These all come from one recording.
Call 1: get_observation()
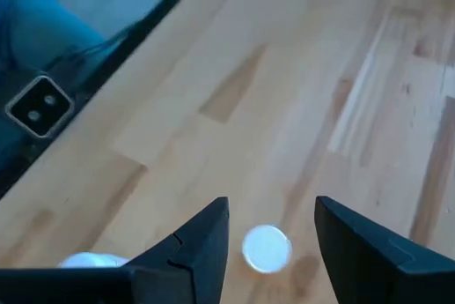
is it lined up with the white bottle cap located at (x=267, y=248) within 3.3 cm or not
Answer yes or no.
No.
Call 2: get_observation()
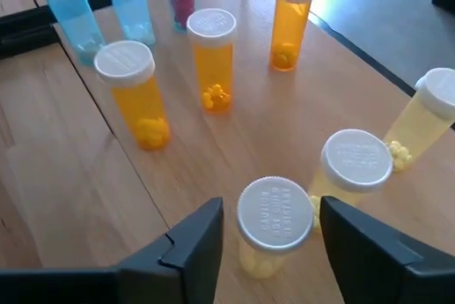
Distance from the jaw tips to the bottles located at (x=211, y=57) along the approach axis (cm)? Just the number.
6.9
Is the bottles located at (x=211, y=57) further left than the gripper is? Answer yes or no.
Yes.
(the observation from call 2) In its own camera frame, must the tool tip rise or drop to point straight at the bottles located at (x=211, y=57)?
up
